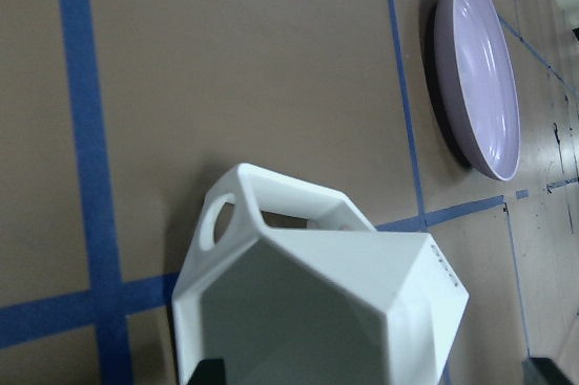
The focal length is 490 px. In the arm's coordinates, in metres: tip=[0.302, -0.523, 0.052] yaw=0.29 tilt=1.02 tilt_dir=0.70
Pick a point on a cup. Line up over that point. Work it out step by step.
Cup: pixel (315, 324)
Going straight down, the gripper lands at: (376, 363)
Error right in the image ≈ -0.038 m
Error up in the image ≈ 0.013 m
Image right, in the arm's axes = (cos(yaw), sin(yaw)) = (cos(0.29), sin(0.29)) = (0.958, 0.286)
Image up, in the arm's axes = (-sin(yaw), cos(yaw)) = (-0.286, 0.958)
Move = error right × image right + error up × image up = -0.038 × (0.958, 0.286) + 0.013 × (-0.286, 0.958) = (-0.040, 0.002) m
Goal = tip + move = (0.302, -0.523) + (-0.040, 0.002) = (0.262, -0.521) m
Distance to move = √((-0.040)² + 0.002²) = 0.040 m
Already lined up (within 0.02 m)? 0.040 ≥ 0.02, so no
